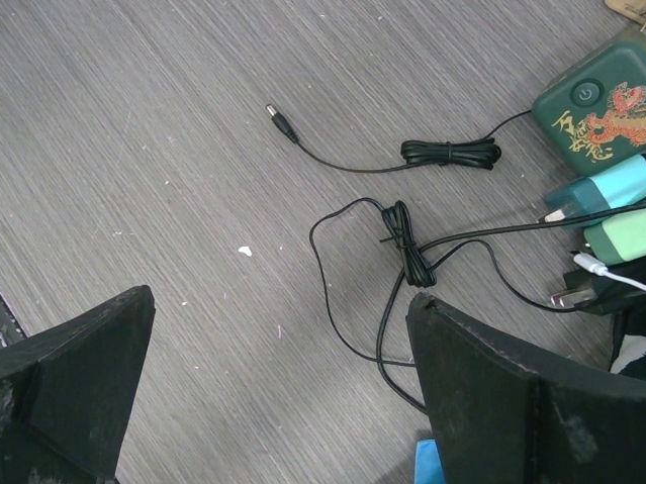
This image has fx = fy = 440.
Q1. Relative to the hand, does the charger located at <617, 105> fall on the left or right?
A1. Right.

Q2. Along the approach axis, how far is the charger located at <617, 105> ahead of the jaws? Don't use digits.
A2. Twelve centimetres.

